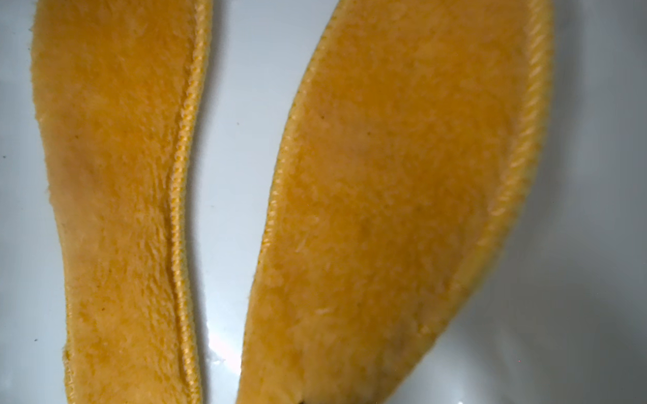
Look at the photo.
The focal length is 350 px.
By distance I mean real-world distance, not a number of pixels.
Measure how far point column 178, row 36 and point column 157, row 6 are from each other.
Point column 157, row 6 lies at a distance from point column 178, row 36 of about 1.3 centimetres.
Depth estimate for point column 157, row 6, please.
The scene depth at point column 157, row 6 is 13.3 centimetres.
Say the depth of point column 333, row 52.
Point column 333, row 52 has a depth from the camera of 11.3 centimetres.
How far is point column 182, row 319 from where the picture was taken?
The camera sees point column 182, row 319 at a depth of 13.4 centimetres.
